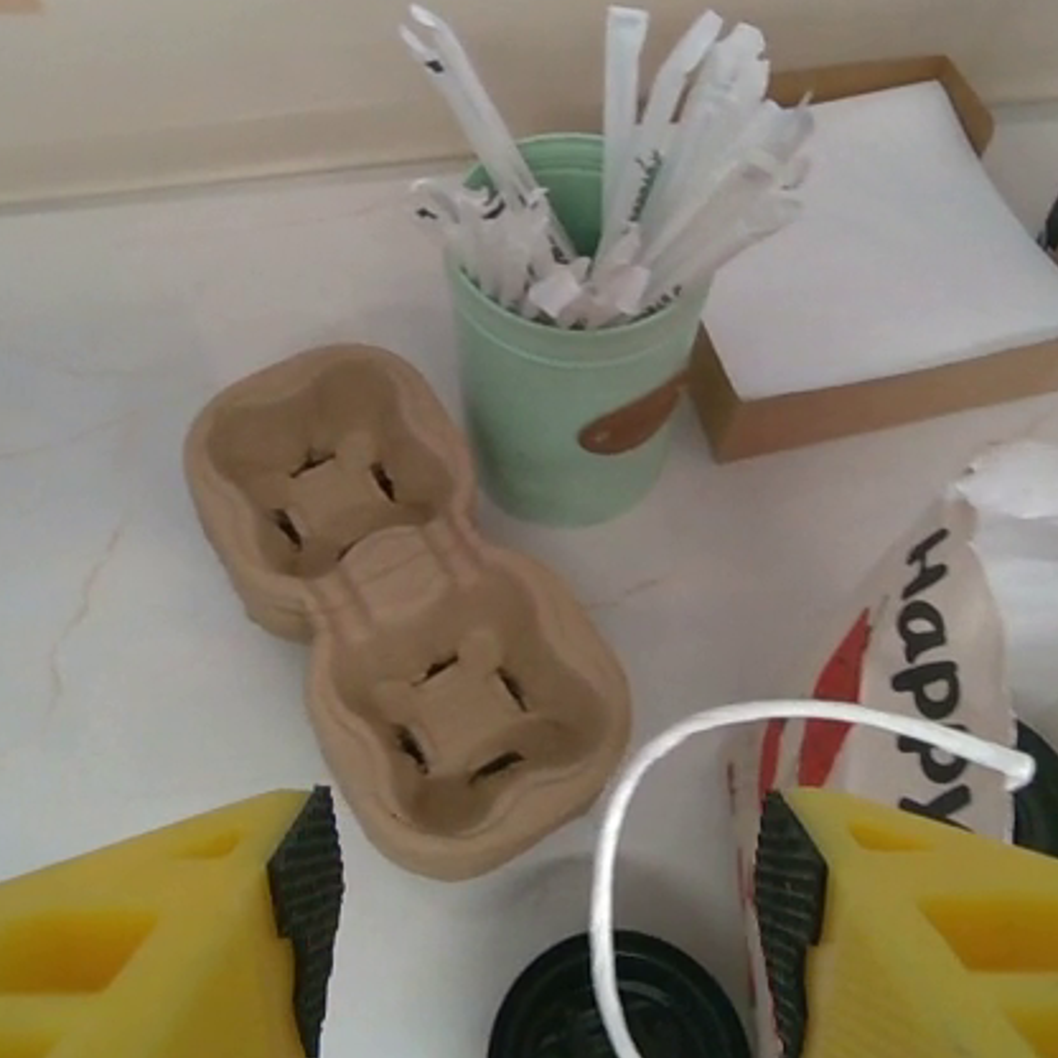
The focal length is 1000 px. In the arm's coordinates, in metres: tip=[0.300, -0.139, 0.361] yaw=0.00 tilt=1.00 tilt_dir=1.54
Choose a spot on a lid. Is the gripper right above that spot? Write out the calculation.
Lid: at (548, 1033)
Where the gripper would land: (514, 1015)
Error right in the image ≈ 0.012 m
Error up in the image ≈ -0.005 m
Image right, in the arm's axes = (cos(yaw), sin(yaw)) = (cos(0.00), sin(0.00)) = (1.000, 0.000)
Image up, in the arm's axes = (-sin(yaw), cos(yaw)) = (0.000, 1.000)
Move = error right × image right + error up × image up = 0.012 × (1.000, 0.000) + (-0.005) × (0.000, 1.000) = (0.012, -0.005) m
New position = tip + move = (0.300, -0.139) + (0.012, -0.005) = (0.312, -0.144) m
Distance to move = √(0.012² + (-0.005)²) = 0.013 m
Lined up (within 0.02 m)? 0.013 < 0.02, so yes
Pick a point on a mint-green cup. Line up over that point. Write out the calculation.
Mint-green cup: at (570, 410)
Where the gripper would land: (514, 1015)
Error right in the image ≈ 0.021 m
Error up in the image ≈ 0.213 m
Image right, in the arm's axes = (cos(yaw), sin(yaw)) = (cos(0.00), sin(0.00)) = (1.000, 0.000)
Image up, in the arm's axes = (-sin(yaw), cos(yaw)) = (0.000, 1.000)
Move = error right × image right + error up × image up = 0.021 × (1.000, 0.000) + 0.213 × (0.000, 1.000) = (0.021, 0.213) m
New position = tip + move = (0.300, -0.139) + (0.021, 0.213) = (0.321, 0.074) m
Distance to move = √(0.021² + 0.213²) = 0.214 m
Lined up before moving (within 0.02 m)? 0.214 ≥ 0.02, so no
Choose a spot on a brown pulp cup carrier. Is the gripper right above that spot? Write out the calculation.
Brown pulp cup carrier: at (469, 698)
Where the gripper would land: (514, 1015)
Error right in the image ≈ -0.018 m
Error up in the image ≈ 0.112 m
Image right, in the arm's axes = (cos(yaw), sin(yaw)) = (cos(0.00), sin(0.00)) = (1.000, 0.000)
Image up, in the arm's axes = (-sin(yaw), cos(yaw)) = (0.000, 1.000)
Move = error right × image right + error up × image up = -0.018 × (1.000, 0.000) + 0.112 × (0.000, 1.000) = (-0.018, 0.112) m
New position = tip + move = (0.300, -0.139) + (-0.018, 0.112) = (0.282, -0.027) m
Distance to move = √((-0.018)² + 0.112²) = 0.113 m
Lined up (within 0.02 m)? 0.113 ≥ 0.02, so no
